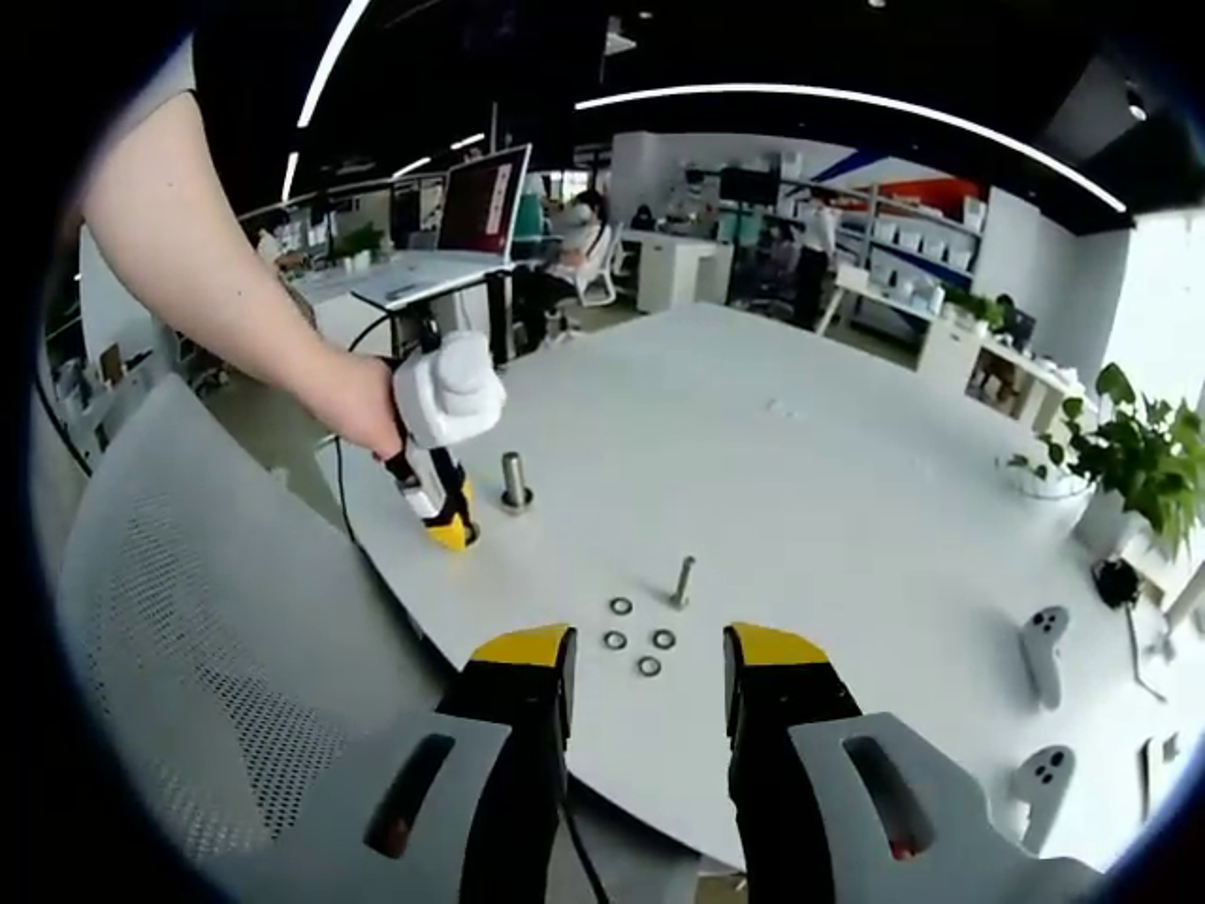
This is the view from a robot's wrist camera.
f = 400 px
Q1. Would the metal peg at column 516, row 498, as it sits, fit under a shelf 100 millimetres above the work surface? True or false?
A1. True

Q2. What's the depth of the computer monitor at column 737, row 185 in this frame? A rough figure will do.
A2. 3807 millimetres

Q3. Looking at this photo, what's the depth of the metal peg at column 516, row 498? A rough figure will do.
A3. 384 millimetres

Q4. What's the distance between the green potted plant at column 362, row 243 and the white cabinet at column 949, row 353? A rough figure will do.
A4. 4644 millimetres

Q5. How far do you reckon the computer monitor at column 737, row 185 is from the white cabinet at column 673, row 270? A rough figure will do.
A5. 1484 millimetres

